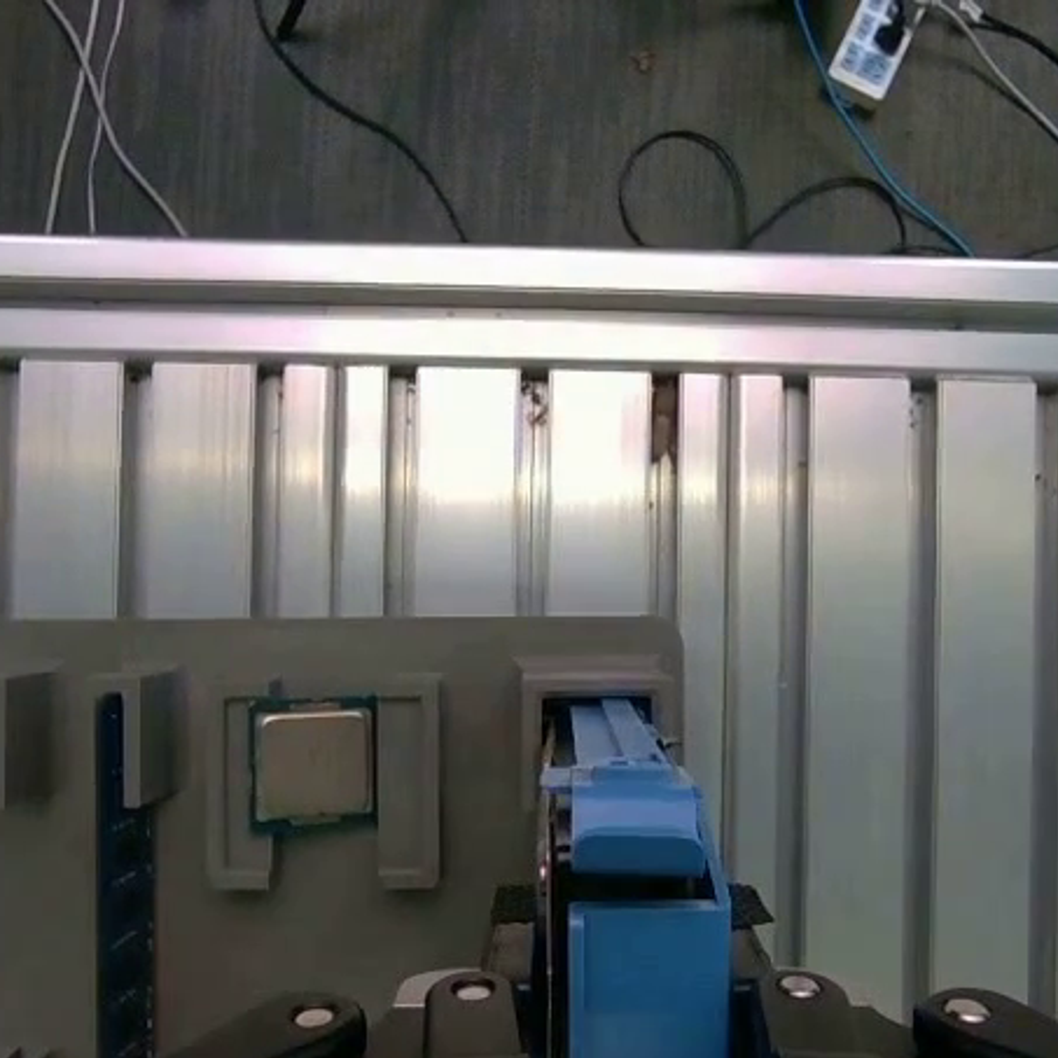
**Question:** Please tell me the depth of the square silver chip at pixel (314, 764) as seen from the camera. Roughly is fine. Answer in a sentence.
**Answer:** The square silver chip at pixel (314, 764) sits 26 centimetres from the camera.

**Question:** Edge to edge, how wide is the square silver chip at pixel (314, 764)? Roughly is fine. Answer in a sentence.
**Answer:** The span of the square silver chip at pixel (314, 764) from edge to edge is 3 centimetres.

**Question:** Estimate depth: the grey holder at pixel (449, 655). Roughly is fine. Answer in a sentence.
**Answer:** Seen from the camera, the grey holder at pixel (449, 655) lies at a depth of 27 centimetres.

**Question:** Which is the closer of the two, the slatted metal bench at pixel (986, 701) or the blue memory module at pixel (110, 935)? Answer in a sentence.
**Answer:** Of the slatted metal bench at pixel (986, 701) and the blue memory module at pixel (110, 935), the shallower in depth is the blue memory module.

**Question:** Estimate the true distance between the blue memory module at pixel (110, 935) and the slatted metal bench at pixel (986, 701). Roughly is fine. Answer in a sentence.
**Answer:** In the real scene, the blue memory module at pixel (110, 935) and the slatted metal bench at pixel (986, 701) are separated by 26 centimetres, point to point.

